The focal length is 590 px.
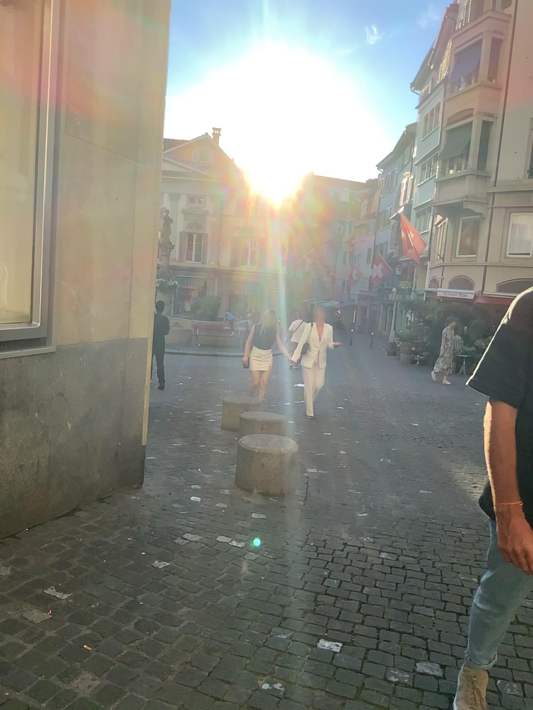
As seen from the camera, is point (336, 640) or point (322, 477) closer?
point (336, 640)

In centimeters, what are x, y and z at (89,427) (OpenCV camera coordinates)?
(-114, 51, 380)

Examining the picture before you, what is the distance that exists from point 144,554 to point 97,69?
278 centimetres

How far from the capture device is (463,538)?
12.7 feet

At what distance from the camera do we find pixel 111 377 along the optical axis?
158 inches

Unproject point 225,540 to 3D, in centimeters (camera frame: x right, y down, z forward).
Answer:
(-24, 113, 346)

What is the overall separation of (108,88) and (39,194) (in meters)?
0.83

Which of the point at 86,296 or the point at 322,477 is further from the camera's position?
the point at 322,477

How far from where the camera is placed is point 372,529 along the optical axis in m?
3.90

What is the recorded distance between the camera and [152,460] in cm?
484

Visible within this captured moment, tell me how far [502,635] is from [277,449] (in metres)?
2.38

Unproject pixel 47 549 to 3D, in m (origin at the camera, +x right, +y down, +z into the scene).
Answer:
(-1.12, 1.04, 3.03)

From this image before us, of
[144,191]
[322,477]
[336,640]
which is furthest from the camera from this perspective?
[322,477]

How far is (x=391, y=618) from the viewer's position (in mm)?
2752

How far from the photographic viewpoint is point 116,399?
4082mm

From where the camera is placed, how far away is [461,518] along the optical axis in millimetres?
4230

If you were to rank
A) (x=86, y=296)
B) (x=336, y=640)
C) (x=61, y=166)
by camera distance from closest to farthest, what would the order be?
(x=336, y=640) < (x=61, y=166) < (x=86, y=296)

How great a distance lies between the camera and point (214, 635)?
2.46 metres

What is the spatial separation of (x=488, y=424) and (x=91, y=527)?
2485 mm

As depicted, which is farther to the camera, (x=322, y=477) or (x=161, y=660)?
(x=322, y=477)

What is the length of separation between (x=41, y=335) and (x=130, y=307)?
2.93 ft

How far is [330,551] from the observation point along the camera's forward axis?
11.4 feet

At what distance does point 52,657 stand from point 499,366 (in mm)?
1871
